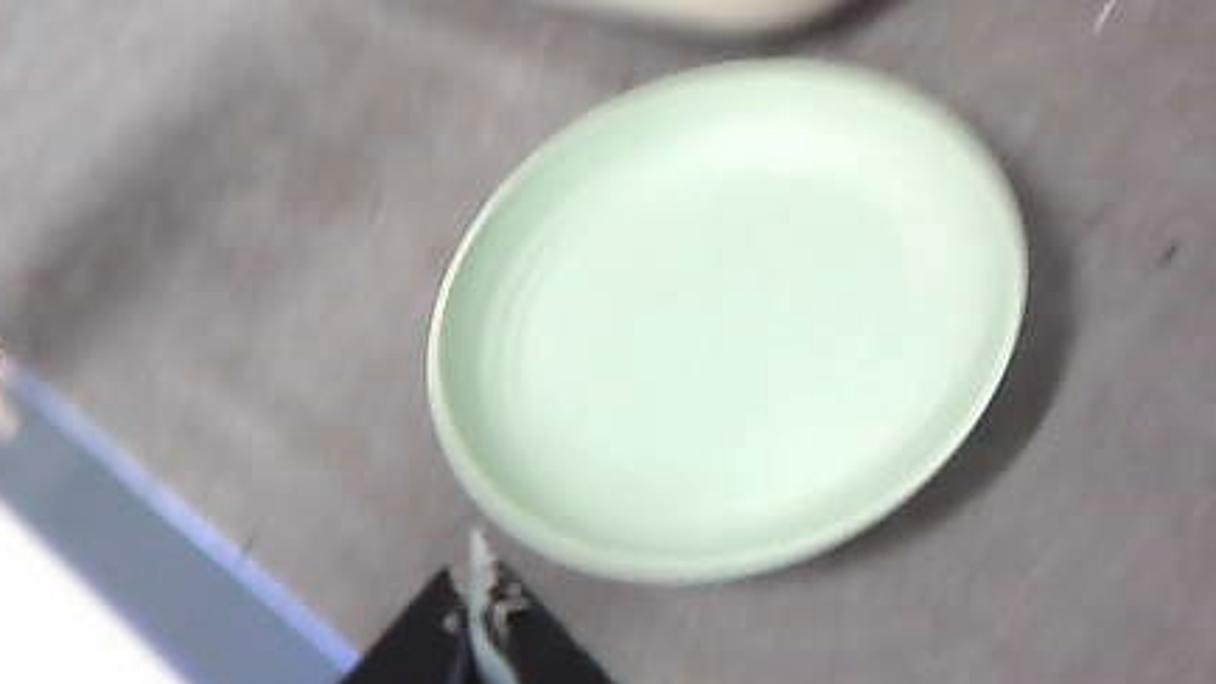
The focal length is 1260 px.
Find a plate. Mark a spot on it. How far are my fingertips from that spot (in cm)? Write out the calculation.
Where the fingertips would meet: at (474, 599), depth ~ 13.4 cm
Plate: at (735, 318), depth ~ 43.3 cm
Ahead = object depth - fingertip depth = 43.3 - 13.4 = 29.9 cm
Right of the fingertips ~ 8.9 cm
Down from the fingertips ~ -3.9 cm
Distance = sqrt(ahead**2 + right**2 + down**2) = sqrt(29.9**2 + 8.9**2 + (-3.9)**2) = 31.4 cm
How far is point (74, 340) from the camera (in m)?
0.58
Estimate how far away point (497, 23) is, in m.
0.57
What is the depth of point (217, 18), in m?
0.66
